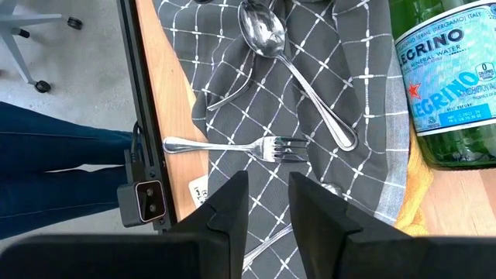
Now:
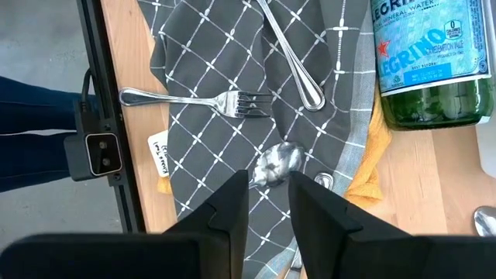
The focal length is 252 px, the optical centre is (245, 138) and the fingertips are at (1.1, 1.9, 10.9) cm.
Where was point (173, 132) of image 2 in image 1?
[213, 178]
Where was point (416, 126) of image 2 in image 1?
[459, 167]
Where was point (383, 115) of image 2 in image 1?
[421, 155]
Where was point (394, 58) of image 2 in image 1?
[427, 100]
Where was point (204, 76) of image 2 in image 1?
[240, 124]
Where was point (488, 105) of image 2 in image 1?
out of view
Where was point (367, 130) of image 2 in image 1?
[406, 170]
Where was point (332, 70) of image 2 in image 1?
[362, 115]
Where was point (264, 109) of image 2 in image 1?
[300, 154]
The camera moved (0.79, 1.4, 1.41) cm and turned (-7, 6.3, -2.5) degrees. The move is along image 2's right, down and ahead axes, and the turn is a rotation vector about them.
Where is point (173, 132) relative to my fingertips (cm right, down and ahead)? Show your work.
In image 1: (213, 178)
Lens distortion: small
Corrected for the turn = (213, 178) rotated by (7, -6.3, 2.5) degrees = (184, 145)
Disparity in y = 145 - 132 = 13 px
Pixels from centre = 145 - 138 = 7 px
Depth = (focal length * move down - pixels from centre * move ahead) / disparity = (252 * 1.4 - 7 * 1.41) / 13 = (352.8 - 9.87) / 13 = 342.93 / 13 = 26.4 cm
Right of the camera = (x - centre x) * depth / focal length = (173 - 245) * 26.4 / 252 = -7.5 cm
Down from the camera = (y - centre y) * depth / focal length = (132 - 138) * 26.4 / 252 = -0.6 cm
From the fingertips = (right, down, depth) - fingertips = (-7.5, -0.6, 26.4) - (1.1, 1.9, 10.9) = (-8.6, -2.5, 15.5) cm
Between the fingers? no
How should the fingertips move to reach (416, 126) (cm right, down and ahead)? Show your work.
In image 1: (459, 167)
Lens distortion: small
Corrected for the turn = (459, 167) rotated by (7, -6.3, 2.5) degrees = (413, 143)
Disparity in y = 143 - 126 = 17 px
Pixels from centre = 143 - 138 = 5 px
Depth = (focal length * move down - pixels from centre * move ahead) / disparity = (252 * 1.4 - 5 * 1.41) / 17 = (352.8 - 7.05) / 17 = 345.75 / 17 = 20.3 cm
Right of the camera: about 13.9 cm
Down from the camera: about -1.0 cm
From the fingertips = (right, down, depth) - fingertips = (13.9, -1.0, 20.3) - (1.1, 1.9, 10.9) = (12.8, -2.9, 9.4) cm
Between the fingers? no
